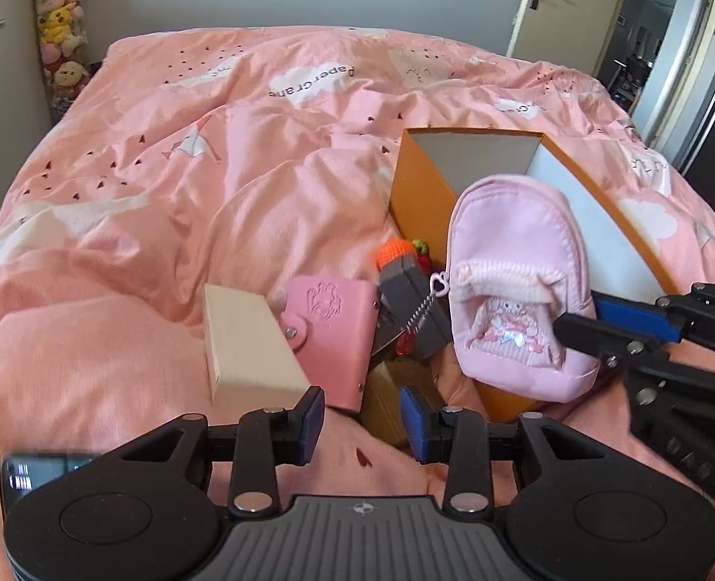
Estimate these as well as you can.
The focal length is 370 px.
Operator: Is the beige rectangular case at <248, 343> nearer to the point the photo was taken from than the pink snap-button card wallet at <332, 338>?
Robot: yes
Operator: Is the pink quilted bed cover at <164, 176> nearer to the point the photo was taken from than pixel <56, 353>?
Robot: no
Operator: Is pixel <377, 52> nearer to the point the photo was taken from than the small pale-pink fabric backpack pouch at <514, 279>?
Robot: no
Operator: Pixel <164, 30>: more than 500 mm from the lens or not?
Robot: yes
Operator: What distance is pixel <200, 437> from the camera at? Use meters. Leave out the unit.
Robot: 0.081
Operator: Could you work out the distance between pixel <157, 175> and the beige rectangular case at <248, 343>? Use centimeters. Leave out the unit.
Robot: 33.0
